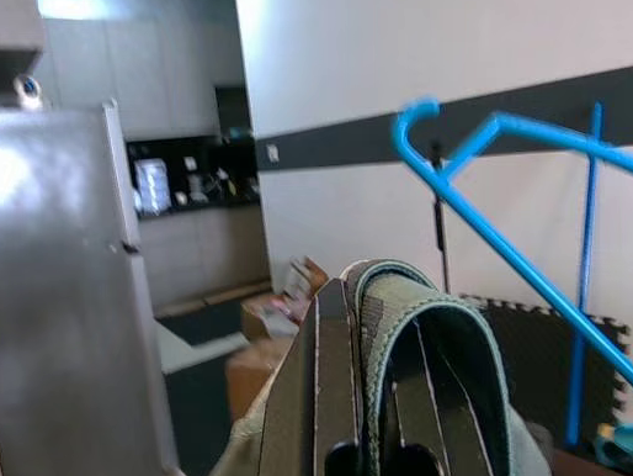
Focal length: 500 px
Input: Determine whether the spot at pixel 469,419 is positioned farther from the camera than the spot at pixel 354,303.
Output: No
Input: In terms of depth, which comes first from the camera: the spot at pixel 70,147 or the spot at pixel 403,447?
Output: The closer one is the spot at pixel 403,447.
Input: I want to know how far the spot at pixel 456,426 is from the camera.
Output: Close to 7.0 cm.
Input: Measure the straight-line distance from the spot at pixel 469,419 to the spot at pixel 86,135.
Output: Around 147.0 cm.
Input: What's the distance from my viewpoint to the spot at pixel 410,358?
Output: Roughly 7.8 cm.
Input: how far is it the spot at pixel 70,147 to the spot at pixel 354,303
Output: Roughly 143.0 cm.
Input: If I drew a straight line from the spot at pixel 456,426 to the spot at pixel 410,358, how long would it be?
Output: That's roughly 1.2 cm.
